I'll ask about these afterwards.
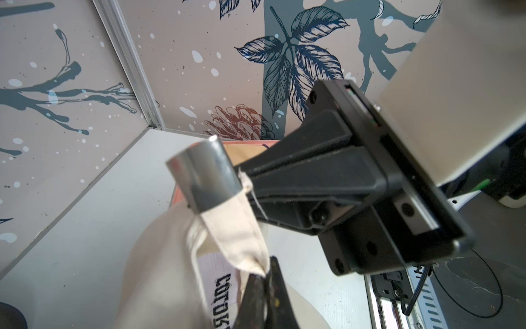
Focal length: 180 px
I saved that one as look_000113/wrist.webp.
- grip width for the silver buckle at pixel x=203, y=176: 2.2 centimeters
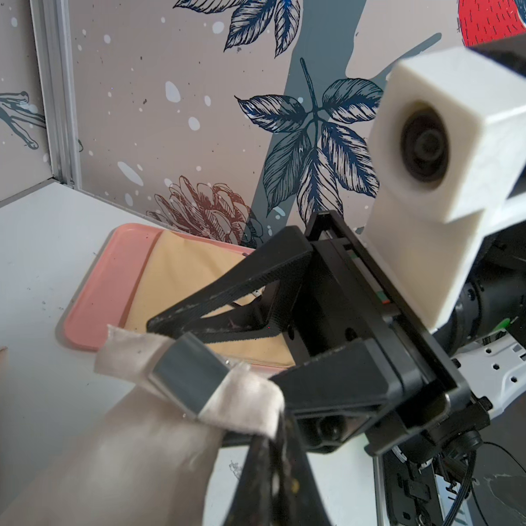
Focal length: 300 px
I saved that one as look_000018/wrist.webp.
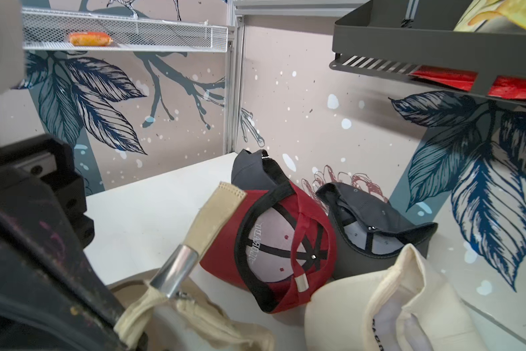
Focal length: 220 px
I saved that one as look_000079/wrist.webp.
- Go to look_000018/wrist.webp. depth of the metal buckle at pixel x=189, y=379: 9.6 centimeters
